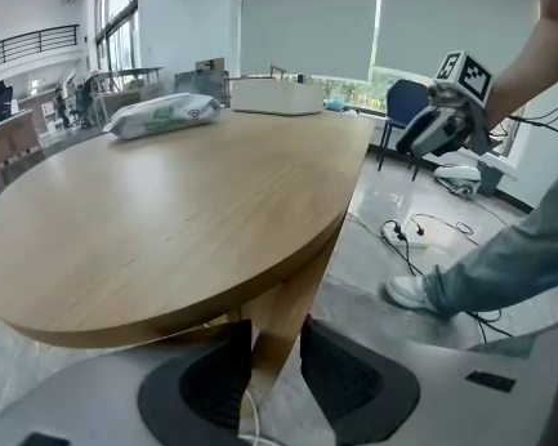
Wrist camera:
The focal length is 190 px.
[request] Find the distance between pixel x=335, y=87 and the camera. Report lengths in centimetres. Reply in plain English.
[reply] Pixel x=335, y=87 appears at a camera distance of 201.6 cm.
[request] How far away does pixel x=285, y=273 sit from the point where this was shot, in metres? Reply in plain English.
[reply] Relative to the camera, pixel x=285, y=273 sits at a depth of 0.080 m.
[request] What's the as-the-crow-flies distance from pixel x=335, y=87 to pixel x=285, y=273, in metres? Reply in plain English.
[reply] Pixel x=335, y=87 and pixel x=285, y=273 are 2.636 m apart.
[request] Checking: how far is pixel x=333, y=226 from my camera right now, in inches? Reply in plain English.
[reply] Pixel x=333, y=226 has a depth from the camera of 4.0 in.
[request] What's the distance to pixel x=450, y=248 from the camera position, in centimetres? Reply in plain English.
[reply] From the viewpoint of this photo, pixel x=450, y=248 is 78.9 cm away.
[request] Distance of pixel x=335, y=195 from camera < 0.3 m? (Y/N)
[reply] Y
